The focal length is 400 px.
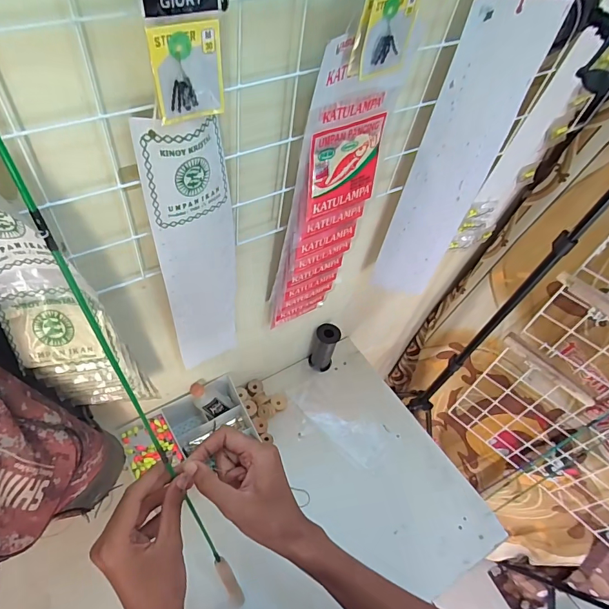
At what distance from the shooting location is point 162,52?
28.2 cm

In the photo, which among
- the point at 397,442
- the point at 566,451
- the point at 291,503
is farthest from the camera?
the point at 566,451

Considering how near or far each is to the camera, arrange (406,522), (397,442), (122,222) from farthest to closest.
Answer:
(397,442), (406,522), (122,222)

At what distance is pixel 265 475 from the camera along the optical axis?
337 mm

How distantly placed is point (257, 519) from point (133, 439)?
418mm

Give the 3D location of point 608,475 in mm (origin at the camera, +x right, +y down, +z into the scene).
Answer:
(639, 372, 893)

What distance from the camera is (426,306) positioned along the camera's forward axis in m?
1.167

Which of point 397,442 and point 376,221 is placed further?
point 397,442

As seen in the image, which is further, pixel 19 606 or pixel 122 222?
pixel 19 606

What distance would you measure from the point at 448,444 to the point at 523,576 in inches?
18.42

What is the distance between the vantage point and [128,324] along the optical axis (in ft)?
1.603

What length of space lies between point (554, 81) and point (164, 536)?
73.3cm

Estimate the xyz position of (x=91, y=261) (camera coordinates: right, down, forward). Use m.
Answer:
(-0.217, -0.042, 0.389)

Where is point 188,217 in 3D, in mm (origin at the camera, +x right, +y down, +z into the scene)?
(-116, -82, 393)

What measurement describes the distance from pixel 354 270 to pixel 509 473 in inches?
29.51

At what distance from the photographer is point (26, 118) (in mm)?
286

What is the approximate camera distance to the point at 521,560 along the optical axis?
124.6cm

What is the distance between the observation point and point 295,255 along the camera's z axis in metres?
0.540

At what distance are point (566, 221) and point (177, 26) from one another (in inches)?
32.77

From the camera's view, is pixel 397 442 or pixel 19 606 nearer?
pixel 19 606

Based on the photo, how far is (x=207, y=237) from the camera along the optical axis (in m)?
0.428

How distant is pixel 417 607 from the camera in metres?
0.355

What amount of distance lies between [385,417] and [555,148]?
23.43 inches
